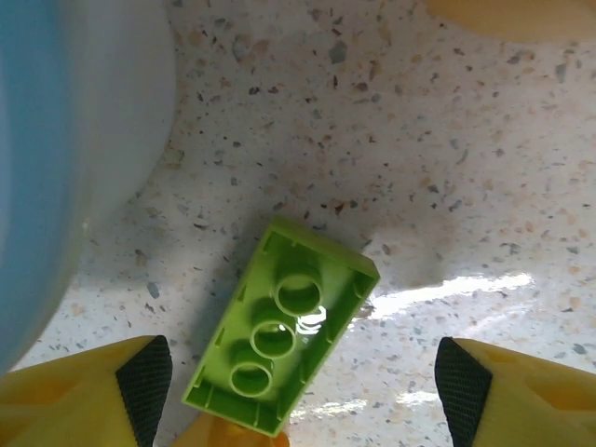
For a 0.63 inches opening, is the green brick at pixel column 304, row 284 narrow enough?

No

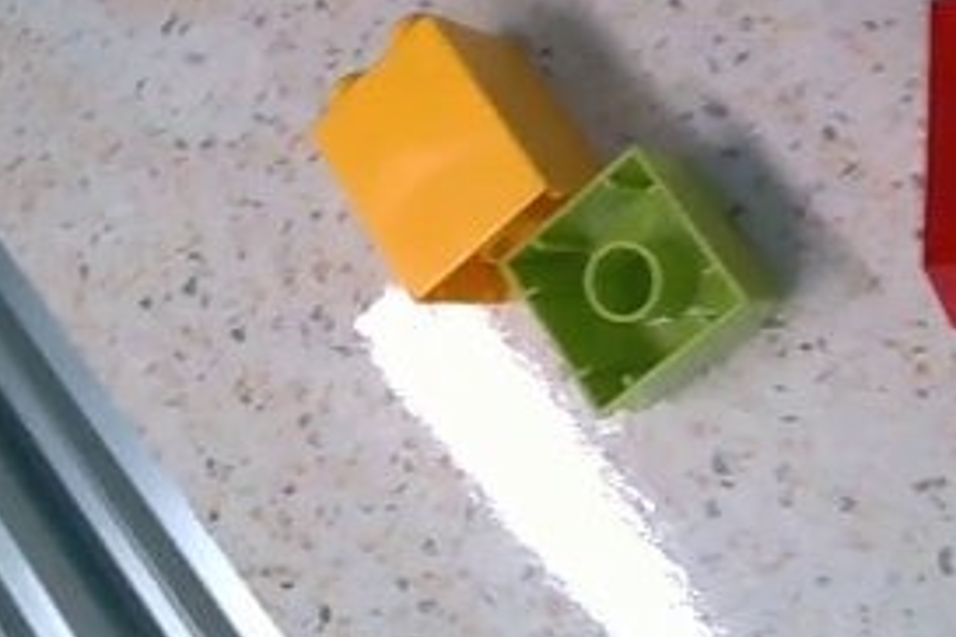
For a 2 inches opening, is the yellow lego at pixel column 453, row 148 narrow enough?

Yes

